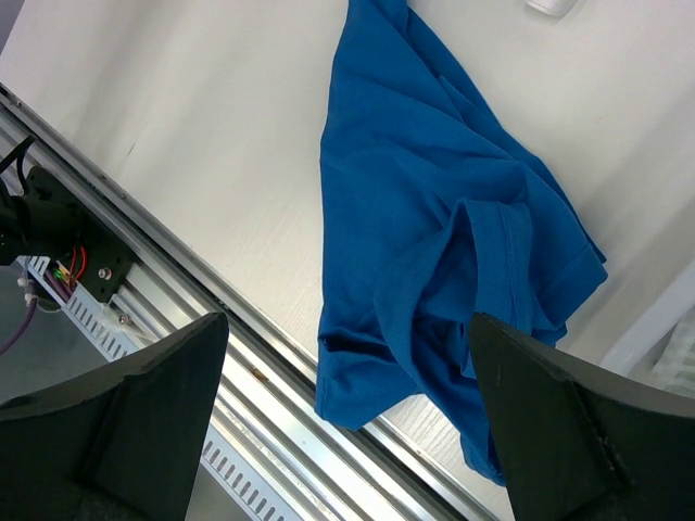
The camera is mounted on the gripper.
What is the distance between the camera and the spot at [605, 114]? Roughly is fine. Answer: 12 inches
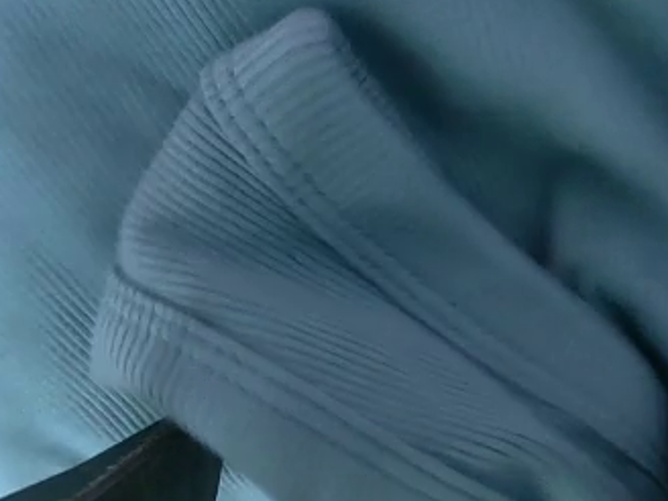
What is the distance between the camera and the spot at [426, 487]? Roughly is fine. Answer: 4 inches
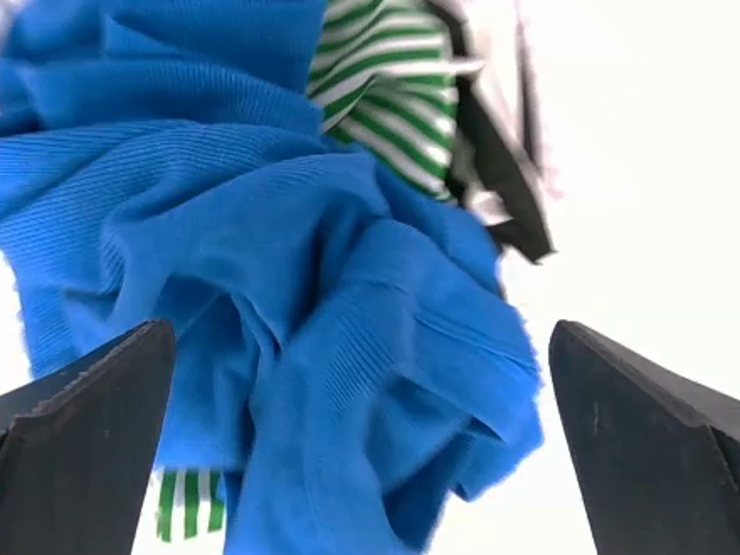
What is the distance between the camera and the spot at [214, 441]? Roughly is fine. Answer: 9 inches
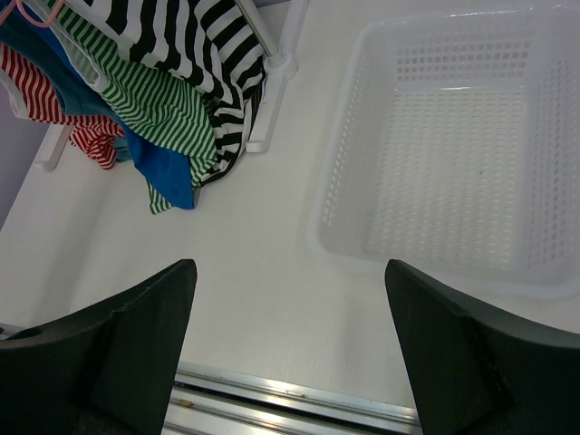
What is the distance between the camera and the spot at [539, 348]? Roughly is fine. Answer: 2 inches
